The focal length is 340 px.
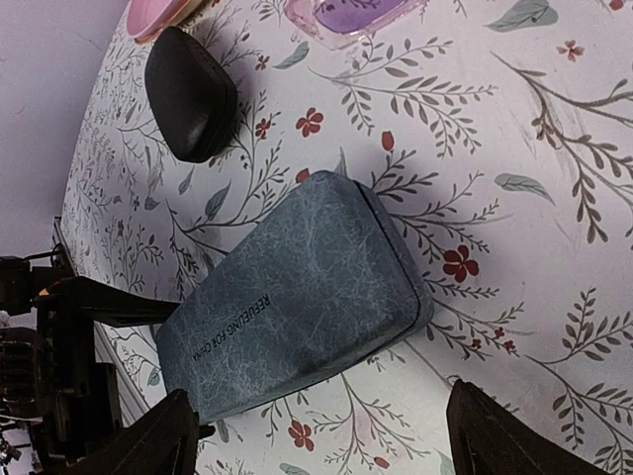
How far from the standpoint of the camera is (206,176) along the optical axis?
0.734 feet

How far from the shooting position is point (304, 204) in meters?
0.125

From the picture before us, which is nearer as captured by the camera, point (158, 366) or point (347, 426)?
point (347, 426)

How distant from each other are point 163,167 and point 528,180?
26.5 centimetres

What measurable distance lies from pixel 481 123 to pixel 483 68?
0.026 m

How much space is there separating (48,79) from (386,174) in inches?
27.38

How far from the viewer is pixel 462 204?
12.4 cm

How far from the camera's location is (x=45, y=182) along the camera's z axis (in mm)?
537

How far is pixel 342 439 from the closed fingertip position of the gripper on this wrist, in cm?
7.3

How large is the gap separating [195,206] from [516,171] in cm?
20.1

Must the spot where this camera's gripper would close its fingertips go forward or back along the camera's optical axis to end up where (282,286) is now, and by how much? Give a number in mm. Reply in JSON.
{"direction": "forward", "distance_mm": 32}

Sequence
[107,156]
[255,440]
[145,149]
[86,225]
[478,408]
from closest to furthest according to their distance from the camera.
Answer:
[478,408] → [255,440] → [145,149] → [107,156] → [86,225]

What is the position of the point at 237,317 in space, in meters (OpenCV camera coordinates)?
(-0.035, 0.035, 0.140)

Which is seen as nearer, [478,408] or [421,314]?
[478,408]

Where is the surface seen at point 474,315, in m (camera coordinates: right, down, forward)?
(0.060, 0.031, 0.118)

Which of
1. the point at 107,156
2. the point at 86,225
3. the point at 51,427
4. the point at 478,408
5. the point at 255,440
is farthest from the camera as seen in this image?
the point at 86,225

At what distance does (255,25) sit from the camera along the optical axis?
8.25 inches

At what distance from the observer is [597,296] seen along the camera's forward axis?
0.296ft

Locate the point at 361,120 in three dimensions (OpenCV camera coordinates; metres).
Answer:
(0.021, -0.055, 0.154)

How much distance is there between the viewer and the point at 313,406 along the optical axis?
15.9 centimetres

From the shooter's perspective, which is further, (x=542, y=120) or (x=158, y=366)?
(x=158, y=366)

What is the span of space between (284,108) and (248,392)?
0.149 metres

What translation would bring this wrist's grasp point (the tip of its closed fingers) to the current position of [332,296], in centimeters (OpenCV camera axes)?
(0.3, -3.2, 1.7)

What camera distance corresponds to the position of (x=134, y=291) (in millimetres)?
286

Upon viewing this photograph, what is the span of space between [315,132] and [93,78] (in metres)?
0.643

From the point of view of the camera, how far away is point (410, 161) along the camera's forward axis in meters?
0.138

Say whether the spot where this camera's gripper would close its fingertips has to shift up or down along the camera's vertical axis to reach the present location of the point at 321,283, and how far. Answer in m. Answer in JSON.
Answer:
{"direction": "up", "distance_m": 0.036}
